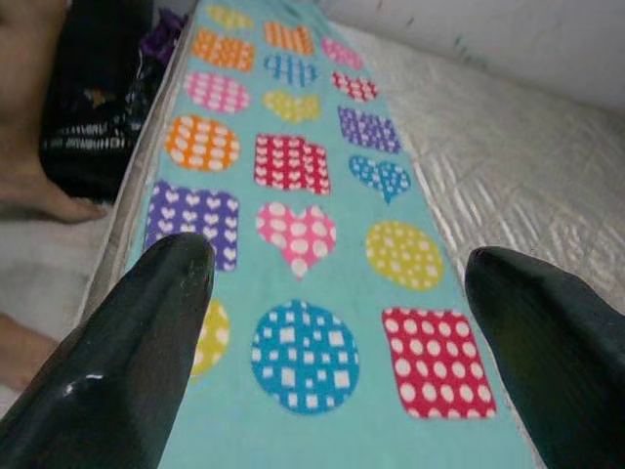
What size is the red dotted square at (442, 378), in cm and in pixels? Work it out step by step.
Real size: about 13.9 cm
Opposite edges: (427, 311), (451, 417)
Size in the image = sqrt((451 - 427)^2 + (417 - 311)^2) = 109 px
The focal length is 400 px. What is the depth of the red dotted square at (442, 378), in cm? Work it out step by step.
Depth = focal length * real size / size in the image = 400 * 13.9 / 109 = 51.0 cm
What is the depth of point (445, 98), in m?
1.110
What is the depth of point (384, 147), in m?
0.816
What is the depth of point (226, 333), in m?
0.436
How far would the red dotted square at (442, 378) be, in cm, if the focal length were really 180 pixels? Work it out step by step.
Depth = focal length * real size / size in the image = 180 * 13.9 / 109 = 23.0 cm
